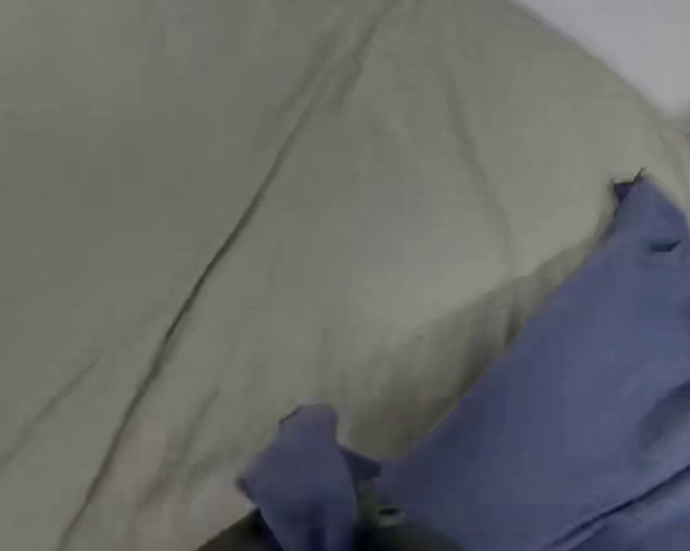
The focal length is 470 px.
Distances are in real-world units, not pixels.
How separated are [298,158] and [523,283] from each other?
0.153m

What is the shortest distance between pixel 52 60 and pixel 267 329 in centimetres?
21.0

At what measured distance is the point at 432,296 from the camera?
240 millimetres

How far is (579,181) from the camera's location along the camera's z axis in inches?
16.04

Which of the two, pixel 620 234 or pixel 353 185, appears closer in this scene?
pixel 353 185

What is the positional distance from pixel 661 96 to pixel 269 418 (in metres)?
1.182

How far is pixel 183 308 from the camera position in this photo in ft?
0.601

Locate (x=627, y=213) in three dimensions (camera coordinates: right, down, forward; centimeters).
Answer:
(26.4, -6.0, 39.3)

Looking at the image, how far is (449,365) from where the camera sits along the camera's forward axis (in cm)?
21.9

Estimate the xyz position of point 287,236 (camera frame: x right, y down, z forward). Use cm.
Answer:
(-2.7, -1.8, 22.3)

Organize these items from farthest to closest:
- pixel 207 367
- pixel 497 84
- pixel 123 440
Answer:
1. pixel 497 84
2. pixel 207 367
3. pixel 123 440

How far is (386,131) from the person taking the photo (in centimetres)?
30.8

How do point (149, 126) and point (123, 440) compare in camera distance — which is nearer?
point (123, 440)

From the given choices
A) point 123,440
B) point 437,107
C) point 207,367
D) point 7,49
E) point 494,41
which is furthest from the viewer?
point 494,41

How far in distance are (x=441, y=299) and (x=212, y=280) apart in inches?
4.57

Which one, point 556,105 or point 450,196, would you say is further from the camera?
point 556,105

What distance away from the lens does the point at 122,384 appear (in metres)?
0.154

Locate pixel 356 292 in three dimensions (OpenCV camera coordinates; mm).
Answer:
(5, 8, 221)

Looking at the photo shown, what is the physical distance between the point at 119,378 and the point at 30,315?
4.3 cm

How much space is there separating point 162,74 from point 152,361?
182mm

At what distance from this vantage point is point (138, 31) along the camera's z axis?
10.71 inches

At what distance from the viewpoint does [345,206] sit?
0.250 metres

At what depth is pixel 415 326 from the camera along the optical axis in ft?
0.735
